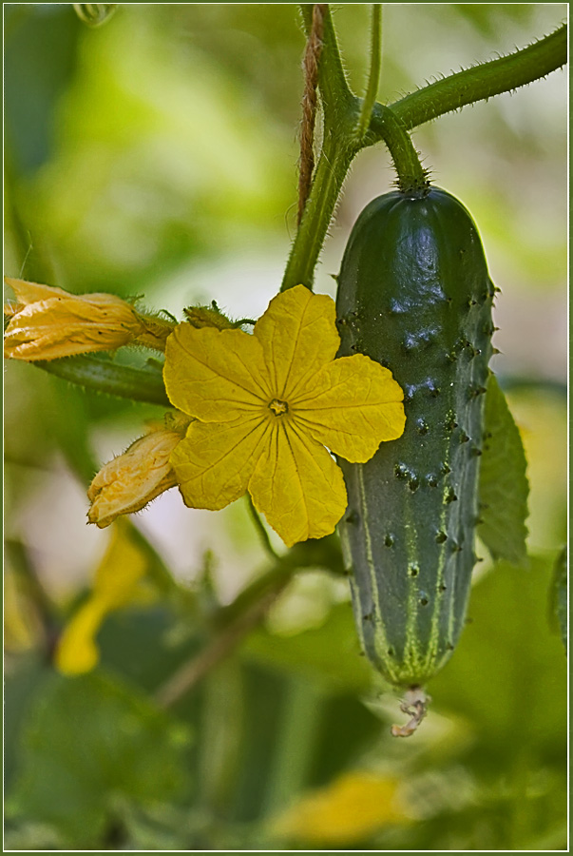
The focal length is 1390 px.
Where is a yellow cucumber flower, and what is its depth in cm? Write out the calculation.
Pixel: (277, 413)
Edge pixels: (238, 329), (329, 533)
Span in the image = √((329 - 238)² + (533 - 329)²) = 223 px
Actual span ≈ 4.5 cm
Distance = focal length × actual span / span in the image = 1390 × 4.5 / 223 = 28.0 cm
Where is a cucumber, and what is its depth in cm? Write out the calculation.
Pixel: (443, 432)
Edge pixels: (412, 687), (420, 196)
Span in the image = √((420 - 412)² + (687 - 196)²) = 491 px
Actual span ≈ 10.4 cm
Distance = focal length × actual span / span in the image = 1390 × 10.4 / 491 = 29.4 cm
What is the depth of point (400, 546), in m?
0.297
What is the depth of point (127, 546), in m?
0.417
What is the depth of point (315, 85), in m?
0.275
